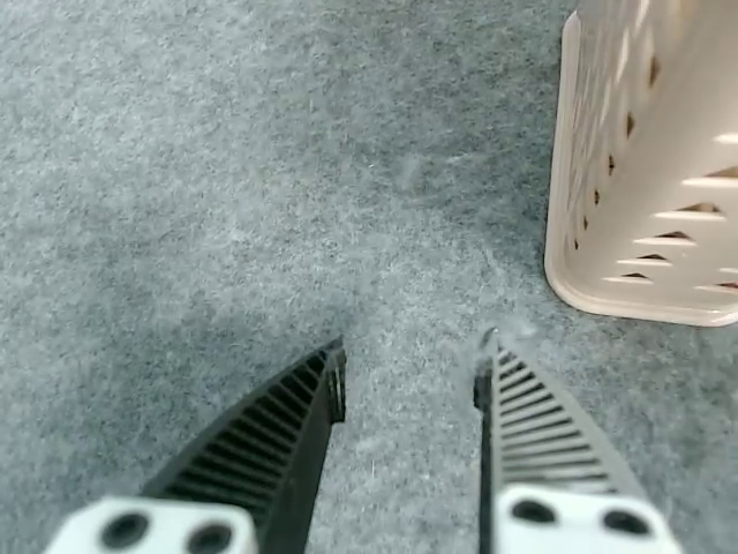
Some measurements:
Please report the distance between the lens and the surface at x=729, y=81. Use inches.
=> 3.2
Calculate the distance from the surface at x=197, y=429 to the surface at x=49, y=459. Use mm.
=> 62
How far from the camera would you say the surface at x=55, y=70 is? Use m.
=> 0.278
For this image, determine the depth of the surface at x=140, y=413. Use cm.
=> 20.5
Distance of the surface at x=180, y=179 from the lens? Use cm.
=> 24.0
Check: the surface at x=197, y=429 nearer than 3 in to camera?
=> no
